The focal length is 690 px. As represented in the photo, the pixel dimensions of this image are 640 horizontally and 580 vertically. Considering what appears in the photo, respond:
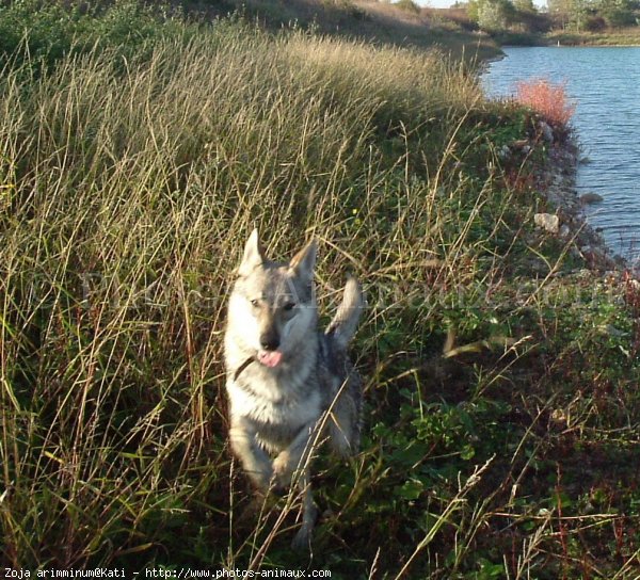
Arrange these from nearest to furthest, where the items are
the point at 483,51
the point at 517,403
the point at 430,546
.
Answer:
the point at 430,546, the point at 517,403, the point at 483,51

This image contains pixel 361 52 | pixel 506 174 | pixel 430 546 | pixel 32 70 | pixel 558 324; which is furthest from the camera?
pixel 361 52

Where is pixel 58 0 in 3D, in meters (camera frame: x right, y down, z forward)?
(-4.30, -4.75, 11.25)

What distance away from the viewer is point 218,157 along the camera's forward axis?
482 centimetres

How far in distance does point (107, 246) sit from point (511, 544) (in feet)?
8.13

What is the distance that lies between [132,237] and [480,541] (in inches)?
88.7

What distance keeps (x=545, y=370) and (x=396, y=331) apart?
0.99 meters

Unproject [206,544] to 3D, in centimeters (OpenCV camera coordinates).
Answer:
(-46, 103, 278)

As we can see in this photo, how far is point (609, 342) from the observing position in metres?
4.49

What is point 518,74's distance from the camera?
25750 millimetres

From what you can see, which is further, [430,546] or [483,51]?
[483,51]

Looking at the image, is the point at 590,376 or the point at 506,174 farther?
the point at 506,174

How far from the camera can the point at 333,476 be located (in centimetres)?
331

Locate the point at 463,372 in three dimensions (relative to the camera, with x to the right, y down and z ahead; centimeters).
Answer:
(91, 52, 435)

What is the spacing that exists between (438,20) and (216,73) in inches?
1638

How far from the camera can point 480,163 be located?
969 cm

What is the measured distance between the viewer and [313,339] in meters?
3.17

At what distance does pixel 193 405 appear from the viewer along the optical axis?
2984 millimetres

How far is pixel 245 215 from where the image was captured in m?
3.95

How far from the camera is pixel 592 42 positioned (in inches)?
2105

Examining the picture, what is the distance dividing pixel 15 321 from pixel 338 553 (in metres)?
1.95

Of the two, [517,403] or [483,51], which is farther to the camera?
[483,51]

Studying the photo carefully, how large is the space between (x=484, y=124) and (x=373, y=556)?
10.6 meters
